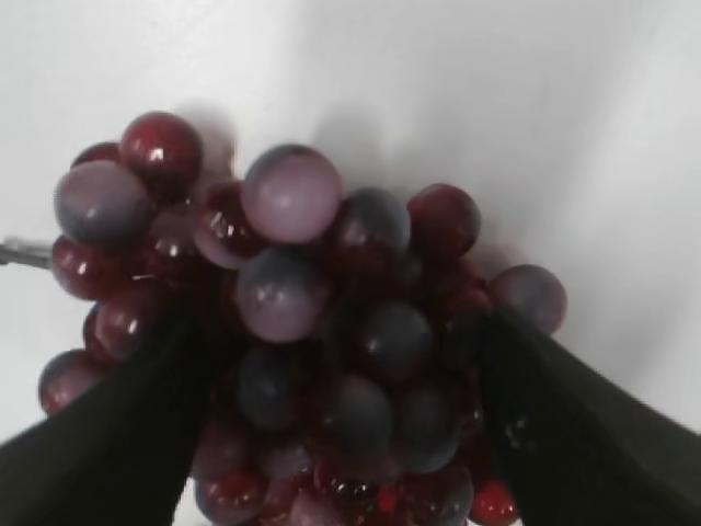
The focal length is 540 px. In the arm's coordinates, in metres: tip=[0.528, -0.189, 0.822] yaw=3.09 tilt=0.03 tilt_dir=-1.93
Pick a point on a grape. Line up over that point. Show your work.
Grape: at (283, 298)
Spot straight below the gripper: (347, 355)
Offset right in the image: about -0.012 m
Offset up in the image: about 0.023 m
Image right, in the arm's axes = (cos(yaw), sin(yaw)) = (cos(3.09), sin(3.09)) = (-0.999, 0.052)
Image up, in the arm's axes = (-sin(yaw), cos(yaw)) = (-0.052, -0.999)
Move = offset right * image right + offset up * image up = -0.012 * (-0.999, 0.052) + 0.023 * (-0.052, -0.999) = (0.011, -0.024) m
Target = tip + move = (0.528, -0.189) + (0.011, -0.024) = (0.539, -0.213) m
Distance to move = sqrt(0.011^2 + (-0.024)^2) = 0.026 m
Already lined up (within 0.02 m)? 0.026 >= 0.02, so no
